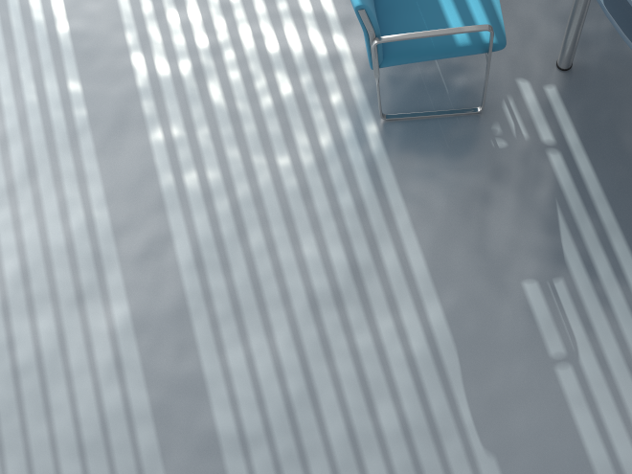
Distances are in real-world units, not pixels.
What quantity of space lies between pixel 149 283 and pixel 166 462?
64 cm

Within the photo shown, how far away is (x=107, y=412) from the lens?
9.80ft

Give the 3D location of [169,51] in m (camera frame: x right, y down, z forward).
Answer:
(-0.59, -0.75, 3.51)

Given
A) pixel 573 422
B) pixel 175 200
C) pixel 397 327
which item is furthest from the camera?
pixel 175 200

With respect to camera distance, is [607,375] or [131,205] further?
[131,205]

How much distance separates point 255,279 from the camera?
3102mm

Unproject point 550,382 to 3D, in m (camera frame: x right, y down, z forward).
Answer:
(0.80, 0.50, 2.84)

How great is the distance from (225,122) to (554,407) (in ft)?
5.38

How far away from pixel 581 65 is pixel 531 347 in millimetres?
1160

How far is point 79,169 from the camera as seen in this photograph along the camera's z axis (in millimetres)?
3356

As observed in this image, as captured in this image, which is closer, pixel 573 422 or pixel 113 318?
pixel 573 422

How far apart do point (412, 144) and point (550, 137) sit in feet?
1.72

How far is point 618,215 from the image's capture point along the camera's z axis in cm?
303

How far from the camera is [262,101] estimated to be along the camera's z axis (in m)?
3.38

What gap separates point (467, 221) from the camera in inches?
122

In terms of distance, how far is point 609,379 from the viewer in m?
2.81

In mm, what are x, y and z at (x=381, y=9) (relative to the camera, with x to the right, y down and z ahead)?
(233, -808, 3012)

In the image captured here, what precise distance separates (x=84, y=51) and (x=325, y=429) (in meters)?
1.84

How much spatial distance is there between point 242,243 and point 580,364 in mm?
1284

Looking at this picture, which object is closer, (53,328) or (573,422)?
(573,422)

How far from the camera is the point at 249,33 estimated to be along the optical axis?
3500 mm

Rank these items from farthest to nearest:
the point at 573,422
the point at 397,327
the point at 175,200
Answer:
the point at 175,200 → the point at 397,327 → the point at 573,422

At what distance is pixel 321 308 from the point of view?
3032 millimetres
